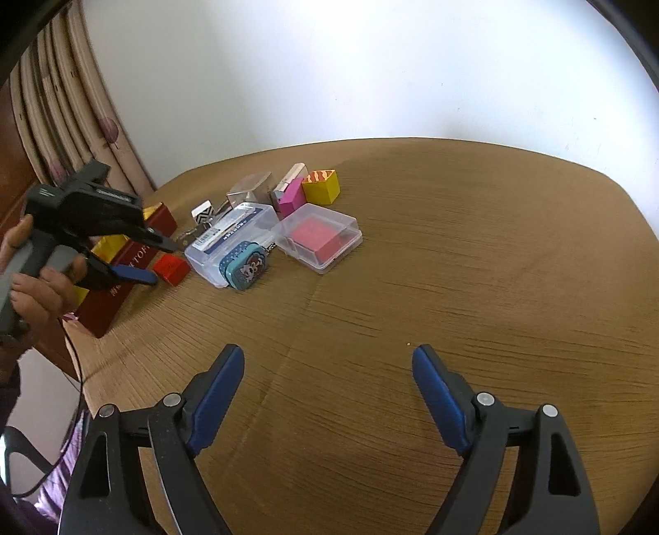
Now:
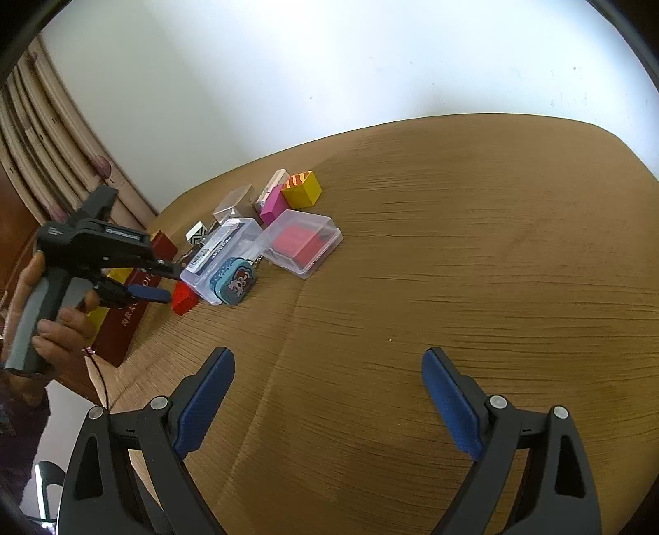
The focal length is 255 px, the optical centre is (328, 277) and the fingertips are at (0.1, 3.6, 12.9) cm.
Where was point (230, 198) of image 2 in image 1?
[247, 182]
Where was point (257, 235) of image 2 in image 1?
[274, 224]
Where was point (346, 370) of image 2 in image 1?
[362, 368]
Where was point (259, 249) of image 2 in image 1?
[274, 237]
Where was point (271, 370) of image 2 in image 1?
[281, 362]
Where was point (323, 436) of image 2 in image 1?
[332, 432]
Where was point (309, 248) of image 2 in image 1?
[329, 245]
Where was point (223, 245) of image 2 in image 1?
[237, 227]
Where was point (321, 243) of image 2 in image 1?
[342, 241]
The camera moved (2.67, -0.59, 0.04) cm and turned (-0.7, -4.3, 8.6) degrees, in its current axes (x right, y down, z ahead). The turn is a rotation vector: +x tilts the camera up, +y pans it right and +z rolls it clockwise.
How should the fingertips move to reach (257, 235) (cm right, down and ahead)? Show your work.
In image 1: (274, 224)
Lens distortion: small
Without the rotation = (274, 224) rotated by (0.7, 4.3, -8.6) degrees = (286, 229)
Parallax in x = 286 − 257 = 29 px
Pixels from centre = 286 − 328 = -42 px
Depth = (focal length × move right − pixels from centre × move ahead) / parallax = (255 × 2.67 − (-42) × 0.04) / 29 = (680.85 − (-1.68)) / 29 = 682.53 / 29 = 23.5 cm
Right of the camera ≈ -6.8 cm
Down from the camera ≈ -4.0 cm
Offset = (right, down, depth) − fingertips = (-6.8, -4.0, 23.5) − (0.1, 3.6, 12.9) = (-6.9, -7.6, 10.6) cm
Would the fingertips close on that exact spot? no
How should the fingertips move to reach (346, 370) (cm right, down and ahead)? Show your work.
In image 1: (362, 368)
Lens distortion: small
Without the rotation = (362, 368) rotated by (0.7, 4.3, -8.6) degrees = (395, 358)
Parallax in x = 395 − 346 = 49 px
Pixels from centre = 395 − 328 = 67 px
Depth = (focal length × move right − pixels from centre × move ahead) / parallax = (255 × 2.67 − 67 × 0.04) / 49 = (680.85 − 2.68) / 49 = 678.17 / 49 = 13.8 cm
Right of the camera ≈ 1.0 cm
Down from the camera ≈ 5.3 cm
Offset = (right, down, depth) − fingertips = (1.0, 5.3, 13.8) − (0.1, 3.6, 12.9) = (0.9, 1.7, 0.9) cm
Would the fingertips close on that exact spot? no
